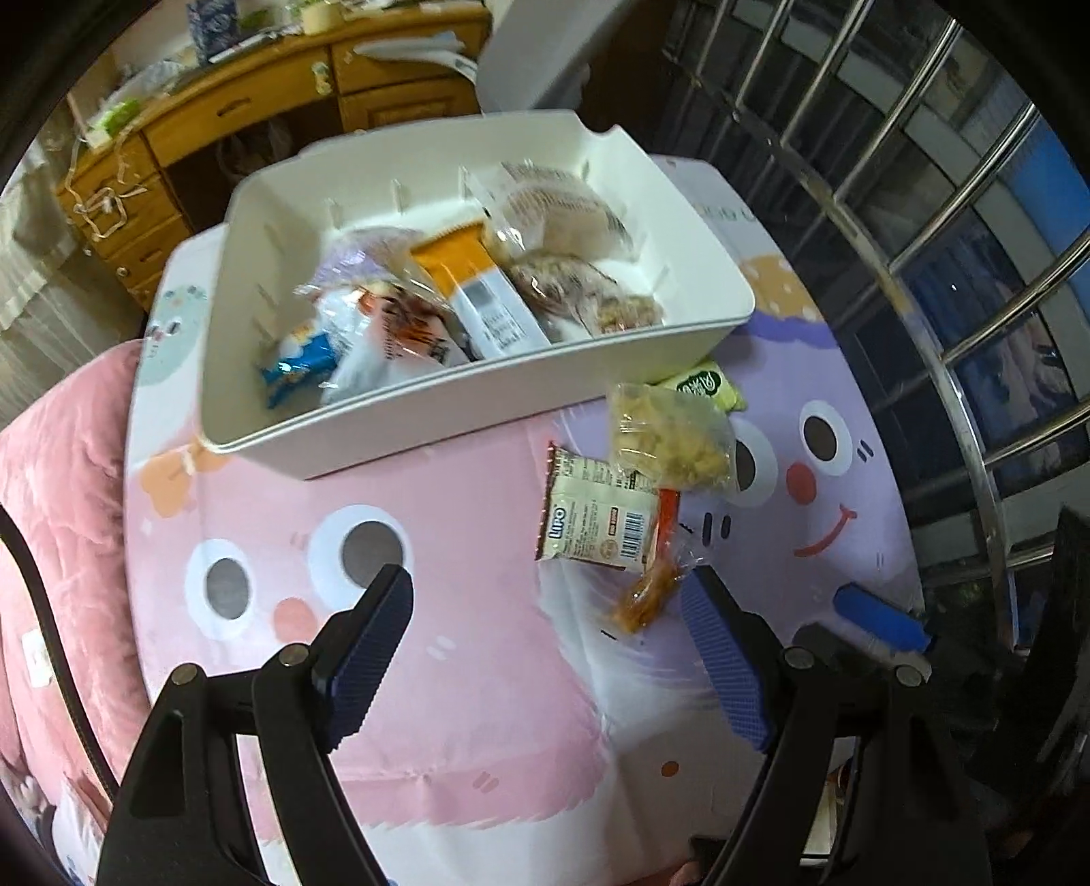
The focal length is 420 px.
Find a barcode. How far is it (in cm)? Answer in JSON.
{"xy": [633, 521], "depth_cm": 24.2}
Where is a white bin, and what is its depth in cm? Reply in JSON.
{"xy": [402, 176], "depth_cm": 28.3}
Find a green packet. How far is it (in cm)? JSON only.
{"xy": [706, 379], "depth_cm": 27.5}
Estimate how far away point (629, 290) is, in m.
0.31
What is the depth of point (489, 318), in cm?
24.1
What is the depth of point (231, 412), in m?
0.19
